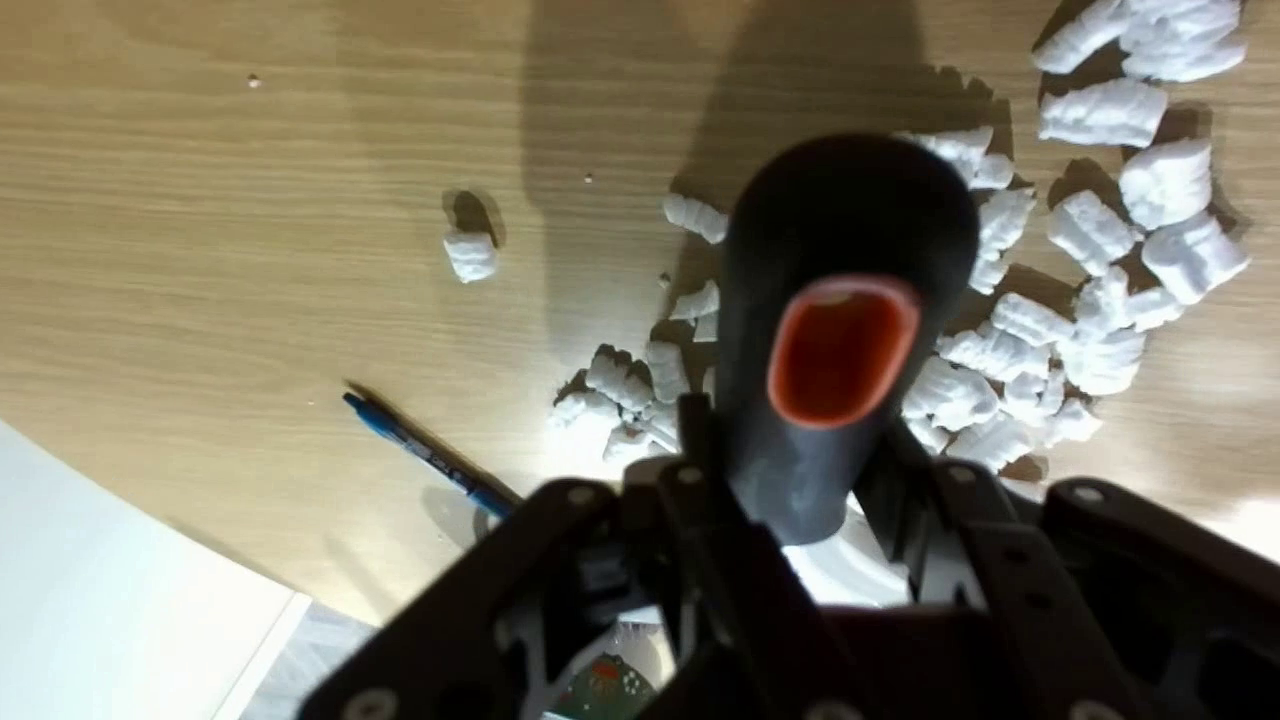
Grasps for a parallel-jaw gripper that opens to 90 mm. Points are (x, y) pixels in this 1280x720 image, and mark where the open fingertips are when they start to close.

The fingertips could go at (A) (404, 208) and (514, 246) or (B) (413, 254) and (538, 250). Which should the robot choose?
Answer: B

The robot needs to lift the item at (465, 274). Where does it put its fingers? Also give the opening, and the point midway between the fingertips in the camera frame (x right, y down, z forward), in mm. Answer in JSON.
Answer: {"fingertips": [[429, 219], [515, 284]], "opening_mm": 44, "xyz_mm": [-73, -47, 311]}

